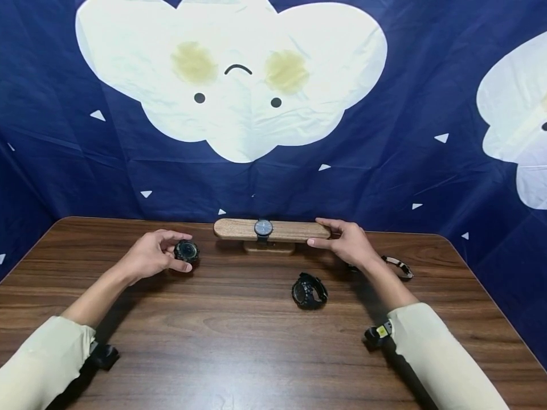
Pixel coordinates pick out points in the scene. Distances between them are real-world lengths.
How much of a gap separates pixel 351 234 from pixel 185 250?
13.27 inches

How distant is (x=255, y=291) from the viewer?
549 millimetres

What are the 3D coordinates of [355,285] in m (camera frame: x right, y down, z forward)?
(0.179, 0.196, 0.592)

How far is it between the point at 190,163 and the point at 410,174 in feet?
1.550

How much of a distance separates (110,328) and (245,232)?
1.001ft

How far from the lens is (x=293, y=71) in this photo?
1.406 feet

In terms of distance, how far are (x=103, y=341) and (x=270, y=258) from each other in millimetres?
351

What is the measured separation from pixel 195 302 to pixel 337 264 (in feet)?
1.074

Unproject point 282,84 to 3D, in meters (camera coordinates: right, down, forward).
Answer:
(0.016, -0.222, 0.445)

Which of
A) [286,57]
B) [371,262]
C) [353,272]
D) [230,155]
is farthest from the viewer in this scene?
[353,272]

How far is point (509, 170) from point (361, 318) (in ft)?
1.487

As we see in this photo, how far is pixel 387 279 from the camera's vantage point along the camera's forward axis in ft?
1.497

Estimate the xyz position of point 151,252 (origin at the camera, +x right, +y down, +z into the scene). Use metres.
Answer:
(-0.217, 0.094, 0.473)

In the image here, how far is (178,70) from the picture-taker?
428 millimetres

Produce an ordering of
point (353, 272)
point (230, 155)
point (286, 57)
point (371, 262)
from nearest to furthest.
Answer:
1. point (286, 57)
2. point (371, 262)
3. point (230, 155)
4. point (353, 272)

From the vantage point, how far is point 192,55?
41.5cm

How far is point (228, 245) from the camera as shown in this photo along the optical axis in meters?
0.638

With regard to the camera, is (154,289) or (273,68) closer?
(273,68)

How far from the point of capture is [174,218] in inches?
26.85

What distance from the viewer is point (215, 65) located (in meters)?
0.426

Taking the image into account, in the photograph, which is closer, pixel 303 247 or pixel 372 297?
pixel 372 297

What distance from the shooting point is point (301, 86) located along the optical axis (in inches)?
17.49

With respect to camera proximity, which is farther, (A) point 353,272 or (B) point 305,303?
(A) point 353,272
